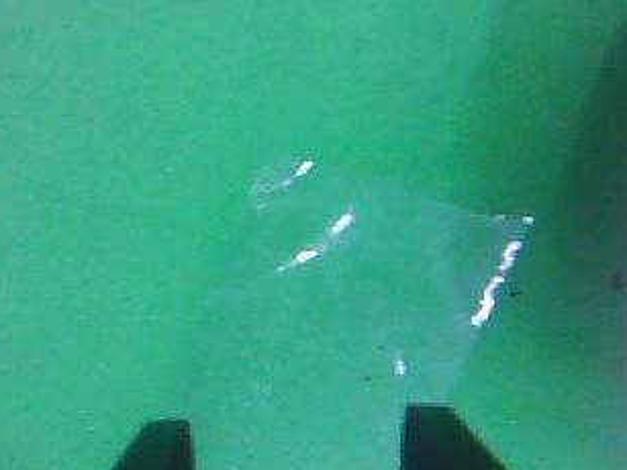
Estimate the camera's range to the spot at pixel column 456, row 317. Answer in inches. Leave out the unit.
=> 8.9
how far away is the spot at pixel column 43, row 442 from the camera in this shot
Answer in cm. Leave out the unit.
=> 23.3
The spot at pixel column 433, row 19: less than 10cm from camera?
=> no
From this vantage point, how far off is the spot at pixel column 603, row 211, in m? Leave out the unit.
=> 0.223
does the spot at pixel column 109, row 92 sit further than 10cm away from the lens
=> yes
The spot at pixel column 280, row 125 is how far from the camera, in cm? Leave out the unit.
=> 21.8
